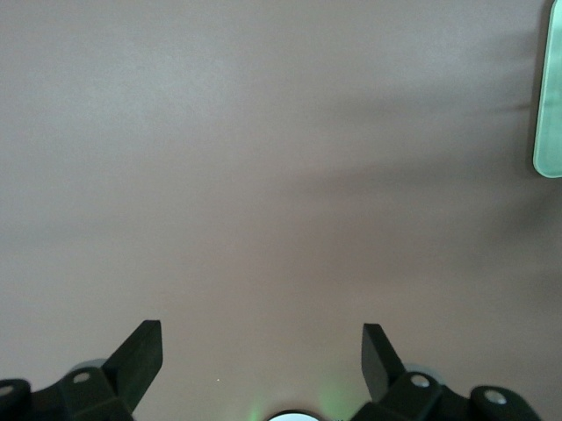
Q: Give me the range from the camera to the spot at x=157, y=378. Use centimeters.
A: approximately 64.5cm
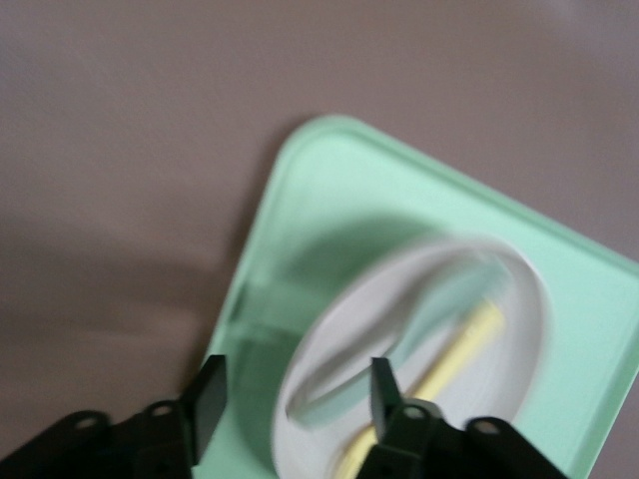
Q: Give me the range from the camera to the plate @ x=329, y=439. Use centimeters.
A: approximately 20.9cm
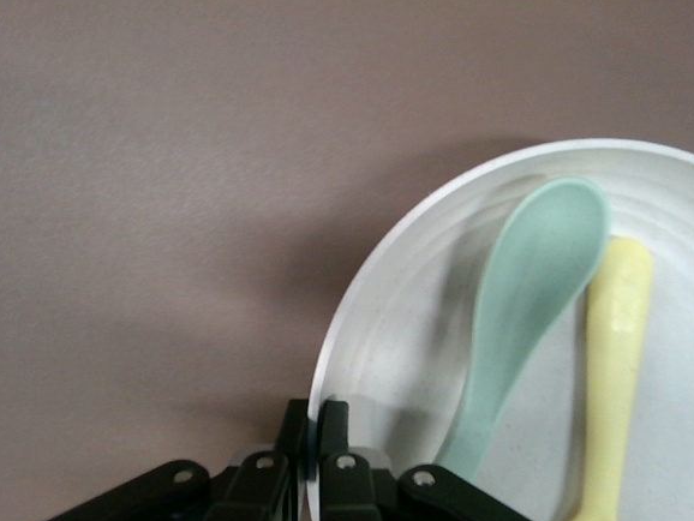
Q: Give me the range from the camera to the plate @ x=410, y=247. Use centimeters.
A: approximately 15.7cm
